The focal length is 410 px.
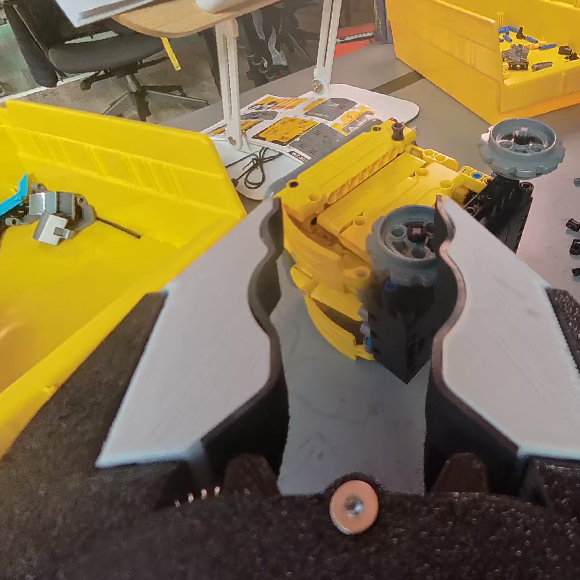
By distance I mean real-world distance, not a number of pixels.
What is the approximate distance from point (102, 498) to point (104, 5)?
0.270 meters

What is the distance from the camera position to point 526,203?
7.49 inches

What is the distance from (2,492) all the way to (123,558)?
0.024 metres

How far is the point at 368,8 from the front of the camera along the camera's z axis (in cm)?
78.3

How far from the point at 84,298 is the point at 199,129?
280 mm

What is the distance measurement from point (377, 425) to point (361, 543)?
170 millimetres

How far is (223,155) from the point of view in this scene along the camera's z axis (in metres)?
0.447

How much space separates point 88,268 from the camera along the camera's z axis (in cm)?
36.5

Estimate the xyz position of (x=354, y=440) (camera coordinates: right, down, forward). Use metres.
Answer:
(0.036, 0.073, 0.214)

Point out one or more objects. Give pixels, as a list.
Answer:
- yellow model (369,220)

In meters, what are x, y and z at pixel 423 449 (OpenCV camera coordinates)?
(0.067, 0.075, 0.201)

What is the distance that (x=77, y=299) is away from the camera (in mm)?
340

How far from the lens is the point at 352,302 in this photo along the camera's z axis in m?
0.214

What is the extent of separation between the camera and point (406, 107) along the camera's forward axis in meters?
0.434

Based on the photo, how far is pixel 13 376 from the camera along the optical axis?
300 millimetres
